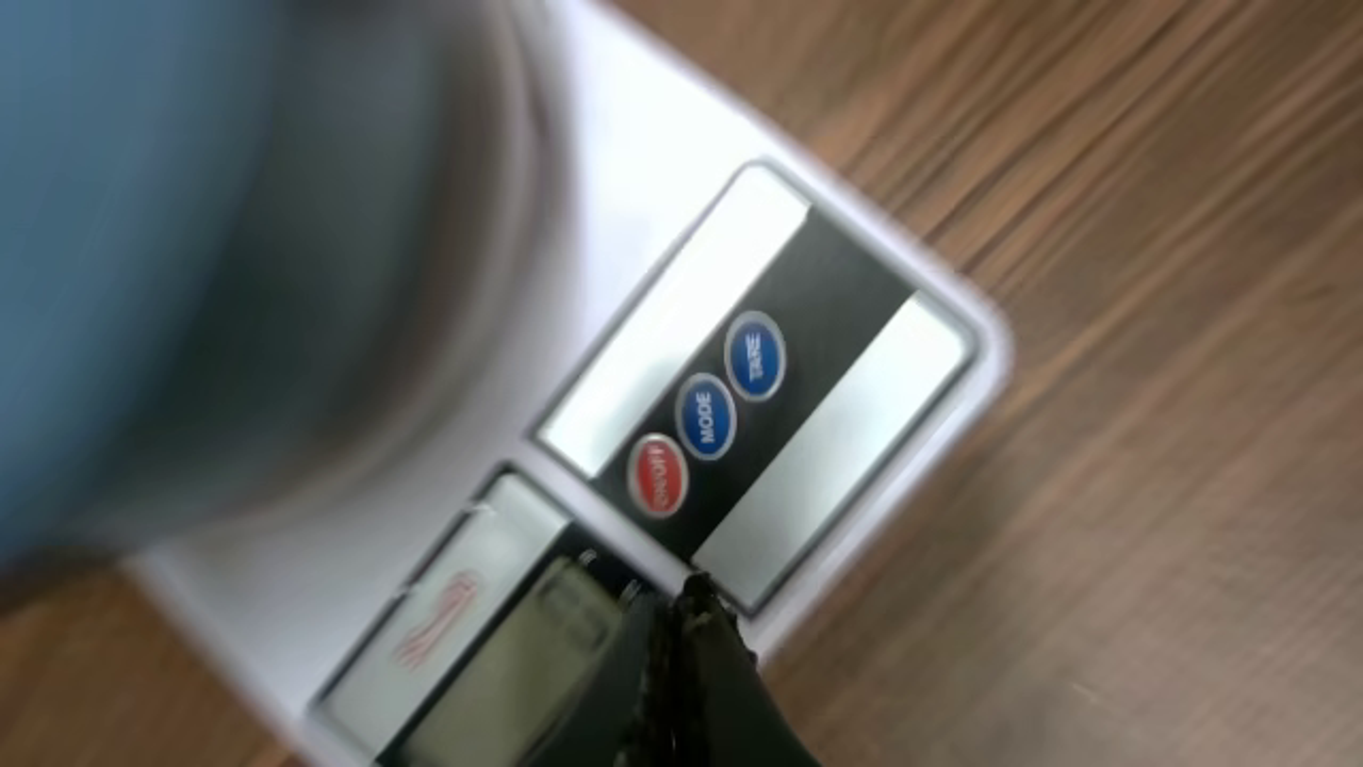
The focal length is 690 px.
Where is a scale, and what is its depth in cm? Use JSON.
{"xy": [746, 361], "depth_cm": 12.7}
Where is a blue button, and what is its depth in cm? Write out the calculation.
Position in the image: (708, 418)
Opposite edges: (705, 373), (705, 459)
Apparent span = 459 - 373 = 86 px
Physical span ≈ 1.6 cm
Distance from the camera = focal length * physical span / apparent span = 690 * 1.6 / 86 = 12.8 cm
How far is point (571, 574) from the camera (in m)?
0.132
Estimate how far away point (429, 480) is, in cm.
13.3
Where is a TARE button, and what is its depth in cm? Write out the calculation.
Position in the image: (661, 480)
Opposite edges: (657, 435), (657, 516)
Apparent span = 516 - 435 = 81 px
Physical span ≈ 1.5 cm
Distance from the camera = focal length * physical span / apparent span = 690 * 1.5 / 81 = 12.8 cm
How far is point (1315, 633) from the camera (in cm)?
12.6
